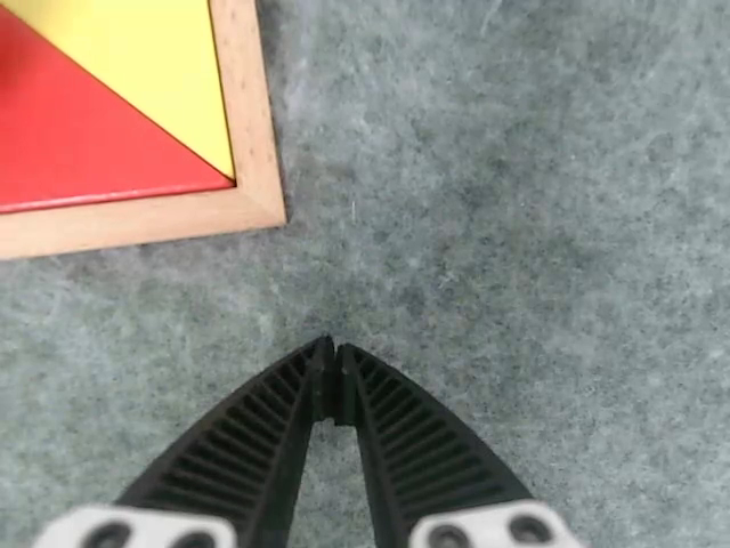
The distance from the camera to the grey mat near (x=513, y=171) comes out to 14cm.
In camera coordinates, point (x=98, y=306) has a depth of 12cm.
In camera coordinates, point (x=160, y=120) has a depth of 12cm.
Looking through the camera, point (x=294, y=97) is about 13cm away.
Between point (x=172, y=518) and point (x=388, y=161), the object deeper in the scene is point (x=388, y=161).
The camera sees point (x=218, y=96) at a depth of 12cm.
Point (x=180, y=190) is at a depth of 12cm.
